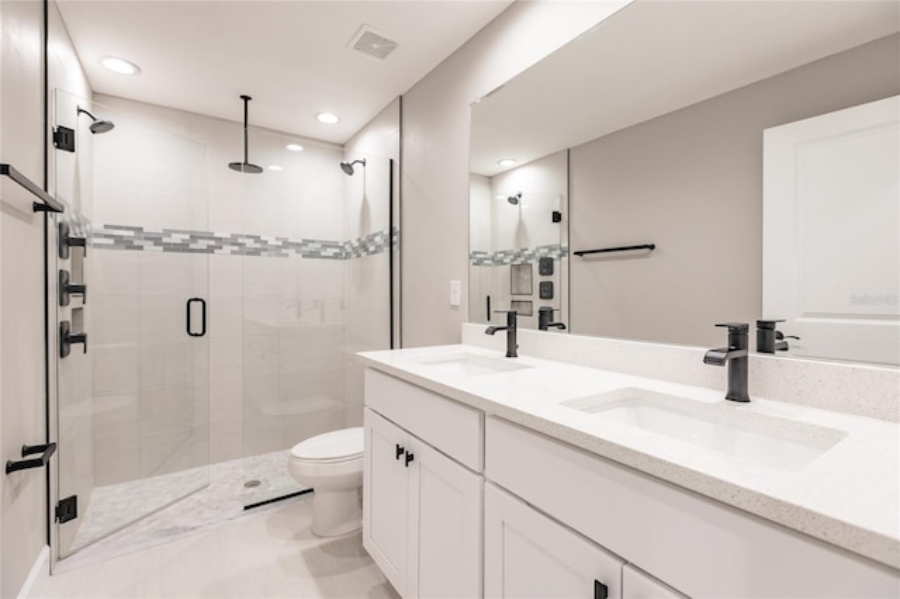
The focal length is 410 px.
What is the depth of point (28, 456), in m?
1.35
